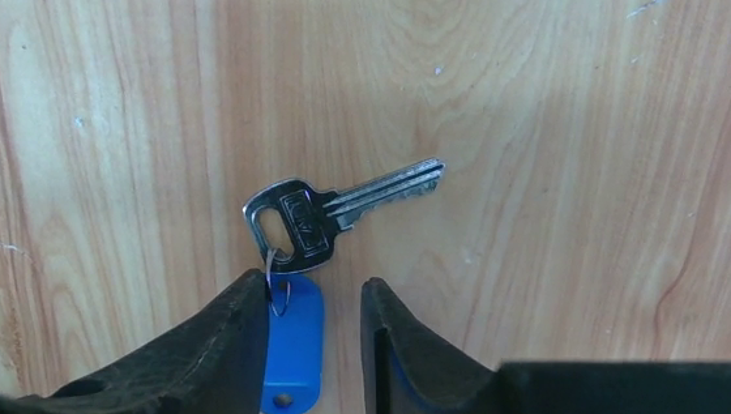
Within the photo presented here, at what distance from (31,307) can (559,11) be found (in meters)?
0.16

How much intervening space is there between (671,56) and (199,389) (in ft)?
0.45

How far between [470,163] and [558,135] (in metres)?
0.02

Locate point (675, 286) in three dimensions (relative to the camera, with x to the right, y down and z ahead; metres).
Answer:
(0.092, 0.024, 0.170)

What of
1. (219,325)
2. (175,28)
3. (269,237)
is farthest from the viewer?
(269,237)

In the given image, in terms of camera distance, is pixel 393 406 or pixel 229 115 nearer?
pixel 393 406

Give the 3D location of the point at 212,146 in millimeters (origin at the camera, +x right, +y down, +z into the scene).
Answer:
(-38, -15, 138)

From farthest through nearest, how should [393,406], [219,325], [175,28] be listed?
1. [175,28]
2. [219,325]
3. [393,406]

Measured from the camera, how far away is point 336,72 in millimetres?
136

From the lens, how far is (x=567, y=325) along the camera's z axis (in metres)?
0.17

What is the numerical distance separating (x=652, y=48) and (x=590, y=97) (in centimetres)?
1.8

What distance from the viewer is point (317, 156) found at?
14.2 centimetres

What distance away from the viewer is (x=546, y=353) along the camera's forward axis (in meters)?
0.17

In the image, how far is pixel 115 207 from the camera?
0.14 meters

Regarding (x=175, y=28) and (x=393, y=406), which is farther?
(x=175, y=28)

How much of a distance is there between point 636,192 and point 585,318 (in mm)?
40

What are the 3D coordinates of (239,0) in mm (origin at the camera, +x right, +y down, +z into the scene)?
(-29, -47, 127)

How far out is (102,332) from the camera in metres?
0.15

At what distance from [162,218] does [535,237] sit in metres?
0.10

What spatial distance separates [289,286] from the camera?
0.15 m

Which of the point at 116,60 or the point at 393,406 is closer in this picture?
the point at 393,406

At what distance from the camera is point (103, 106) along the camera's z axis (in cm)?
13.2

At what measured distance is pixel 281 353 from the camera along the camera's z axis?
149 millimetres
